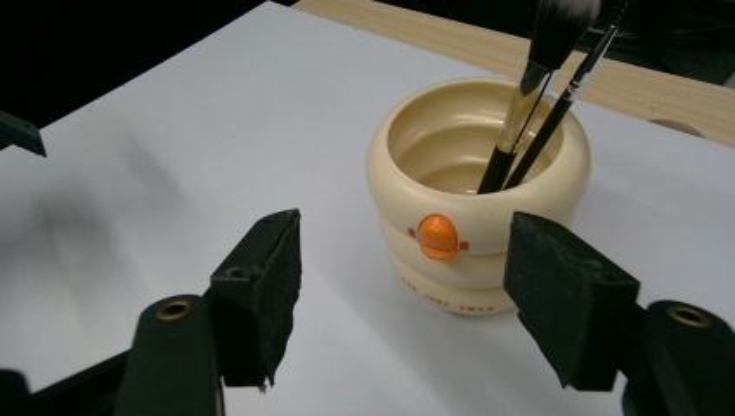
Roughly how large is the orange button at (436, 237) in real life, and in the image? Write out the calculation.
Real size ≈ 1.6 cm
Edges: (418, 237), (456, 237)
Apparent size = 456 - 418 = 38 px
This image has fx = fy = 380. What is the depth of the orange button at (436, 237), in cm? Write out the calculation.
Depth = focal length × real size / apparent size = 380 × 1.6 / 38 = 16.0 cm
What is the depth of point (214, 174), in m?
0.35
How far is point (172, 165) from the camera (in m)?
0.38
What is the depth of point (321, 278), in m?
0.26
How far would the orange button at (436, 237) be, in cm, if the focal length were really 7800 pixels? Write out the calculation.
Depth = focal length × real size / apparent size = 7800 × 1.6 / 38 = 328.4 cm
